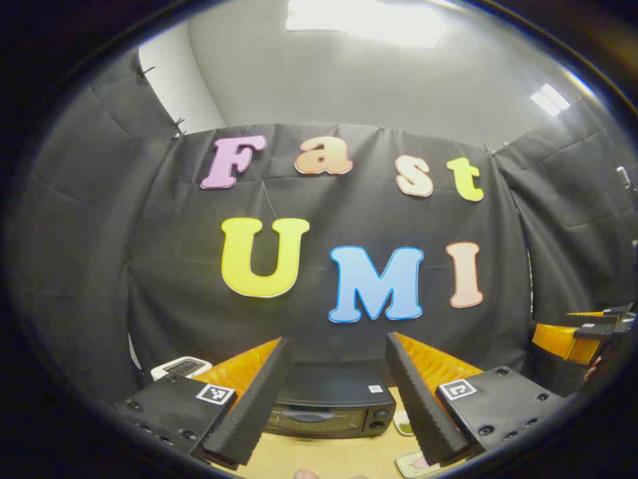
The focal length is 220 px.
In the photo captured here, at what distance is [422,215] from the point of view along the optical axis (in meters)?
0.831

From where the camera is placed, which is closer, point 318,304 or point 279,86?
point 318,304

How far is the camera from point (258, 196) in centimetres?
87.1

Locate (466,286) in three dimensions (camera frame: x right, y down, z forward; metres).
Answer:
(0.627, 0.226, 0.732)

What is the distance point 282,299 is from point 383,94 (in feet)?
7.580

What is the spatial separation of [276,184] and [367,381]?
894 mm

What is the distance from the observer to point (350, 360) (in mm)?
680

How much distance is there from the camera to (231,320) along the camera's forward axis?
71.6cm

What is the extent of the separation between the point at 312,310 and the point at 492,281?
85.2 centimetres

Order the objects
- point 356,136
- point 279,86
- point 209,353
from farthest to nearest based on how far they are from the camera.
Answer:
point 279,86, point 356,136, point 209,353

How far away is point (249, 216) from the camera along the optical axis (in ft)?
2.760

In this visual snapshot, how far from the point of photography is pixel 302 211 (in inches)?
33.09

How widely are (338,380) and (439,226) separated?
0.782 meters

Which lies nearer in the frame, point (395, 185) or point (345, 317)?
point (345, 317)

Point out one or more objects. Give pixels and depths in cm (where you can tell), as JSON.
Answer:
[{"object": "light wooden worktop", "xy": [331, 459]}, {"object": "glass door", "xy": [331, 407]}, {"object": "white toaster-like appliance", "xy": [180, 368], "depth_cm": 45.7}]

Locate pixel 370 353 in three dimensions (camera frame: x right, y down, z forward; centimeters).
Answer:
(18.9, 49.2, 68.3)

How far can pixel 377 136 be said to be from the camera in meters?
0.942

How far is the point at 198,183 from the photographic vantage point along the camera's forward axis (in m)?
0.887
